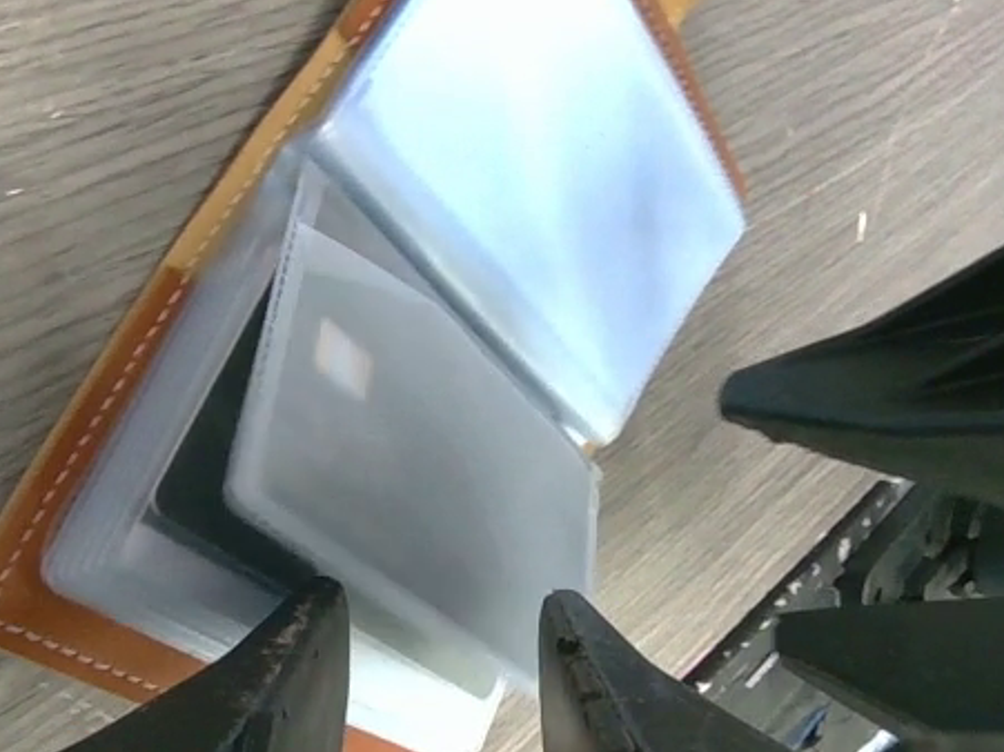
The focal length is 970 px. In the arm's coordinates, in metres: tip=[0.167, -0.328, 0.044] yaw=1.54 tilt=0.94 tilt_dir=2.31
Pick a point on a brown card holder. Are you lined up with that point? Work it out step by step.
Brown card holder: pixel (12, 612)
Where the gripper would land if lowered vertically: (437, 601)
Error right in the image ≈ -0.054 m
Error up in the image ≈ 0.006 m
Image right, in the arm's axes = (cos(yaw), sin(yaw)) = (cos(1.54), sin(1.54)) = (0.031, 1.000)
Image up, in the arm's axes = (-sin(yaw), cos(yaw)) = (-1.000, 0.031)
Move = error right · image right + error up · image up = -0.054 · (0.031, 1.000) + 0.006 · (-1.000, 0.031) = (-0.008, -0.054) m
Goal = tip + move = (0.167, -0.328) + (-0.008, -0.054) = (0.159, -0.382) m
Length of the move = √((-0.008)² + (-0.054)²) = 0.055 m
Lined up (within 0.02 m)? 0.055 ≥ 0.02, so no
